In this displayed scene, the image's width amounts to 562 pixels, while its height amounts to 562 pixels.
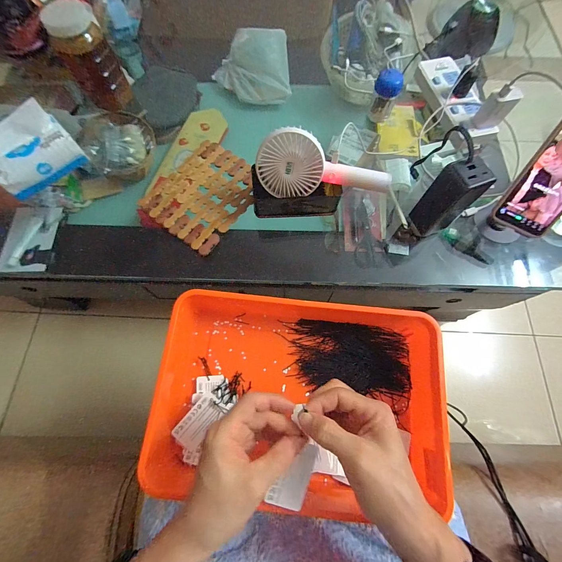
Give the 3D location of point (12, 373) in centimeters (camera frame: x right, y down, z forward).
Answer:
(-83.3, 28.6, 87.7)

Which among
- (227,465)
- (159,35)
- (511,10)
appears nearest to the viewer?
(227,465)

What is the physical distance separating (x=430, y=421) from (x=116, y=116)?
0.881 metres

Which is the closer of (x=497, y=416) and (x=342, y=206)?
(x=342, y=206)

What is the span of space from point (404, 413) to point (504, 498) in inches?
10.13

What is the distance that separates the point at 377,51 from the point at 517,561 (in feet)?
3.692

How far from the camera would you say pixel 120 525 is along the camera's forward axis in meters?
0.419

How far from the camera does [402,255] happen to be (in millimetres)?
683

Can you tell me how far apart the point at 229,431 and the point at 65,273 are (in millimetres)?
671

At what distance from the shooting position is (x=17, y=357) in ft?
2.955

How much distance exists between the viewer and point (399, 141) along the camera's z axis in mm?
792

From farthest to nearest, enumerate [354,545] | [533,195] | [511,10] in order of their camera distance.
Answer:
[511,10]
[533,195]
[354,545]

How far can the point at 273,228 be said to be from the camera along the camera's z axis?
649mm

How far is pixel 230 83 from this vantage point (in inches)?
33.24

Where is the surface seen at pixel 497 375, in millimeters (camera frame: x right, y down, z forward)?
(827, 361, 1082)

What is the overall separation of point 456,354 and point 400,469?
4.095 ft

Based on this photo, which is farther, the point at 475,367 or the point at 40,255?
the point at 475,367

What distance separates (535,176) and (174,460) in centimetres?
61.9

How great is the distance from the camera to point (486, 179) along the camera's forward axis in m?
0.377

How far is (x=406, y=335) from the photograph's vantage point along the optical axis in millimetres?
379

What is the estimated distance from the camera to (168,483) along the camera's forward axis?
311 mm

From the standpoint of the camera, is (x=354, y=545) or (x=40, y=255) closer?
(x=354, y=545)

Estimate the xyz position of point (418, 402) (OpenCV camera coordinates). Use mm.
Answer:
(165, 147, 341)
